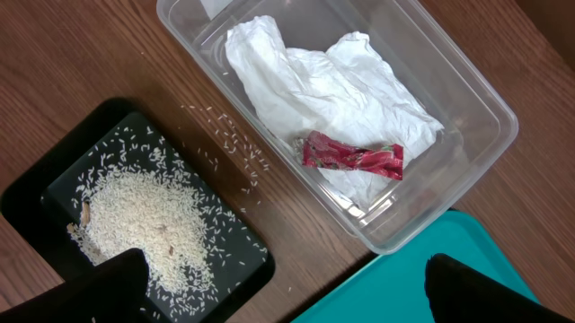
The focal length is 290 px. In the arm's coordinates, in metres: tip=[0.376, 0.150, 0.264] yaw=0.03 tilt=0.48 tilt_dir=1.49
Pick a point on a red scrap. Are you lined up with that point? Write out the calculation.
Red scrap: pixel (353, 156)
Spot straight below the gripper: (274, 192)
Gap right in the image ≈ 0.090 m
Gap up in the image ≈ 0.046 m
Image right, in the arm's axes = (cos(yaw), sin(yaw)) = (cos(0.03), sin(0.03)) = (1.000, 0.030)
Image up, in the arm's axes = (-sin(yaw), cos(yaw)) = (-0.030, 1.000)
Move = gap right · image right + gap up · image up = 0.090 · (1.000, 0.030) + 0.046 · (-0.030, 1.000) = (0.089, 0.049) m
Goal = tip + move = (0.376, 0.150) + (0.089, 0.049) = (0.465, 0.199) m
Length of the move = √(0.089² + 0.049²) = 0.102 m
Lined up (within 0.02 m)? 0.102 ≥ 0.02, so no
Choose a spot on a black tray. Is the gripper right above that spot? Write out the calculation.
Black tray: pixel (37, 187)
Spot straight below the gripper: (274, 192)
Gap right in the image ≈ -0.285 m
Gap up in the image ≈ 0.003 m
Image right, in the arm's axes = (cos(yaw), sin(yaw)) = (cos(0.03), sin(0.03)) = (1.000, 0.030)
Image up, in the arm's axes = (-sin(yaw), cos(yaw)) = (-0.030, 1.000)
Move = gap right · image right + gap up · image up = -0.285 · (1.000, 0.030) + 0.003 · (-0.030, 1.000) = (-0.285, -0.006) m
Goal = tip + move = (0.376, 0.150) + (-0.285, -0.006) = (0.091, 0.144) m
Length of the move = √((-0.285)² + (-0.006)²) = 0.285 m
Lined up (within 0.02 m)? 0.285 ≥ 0.02, so no
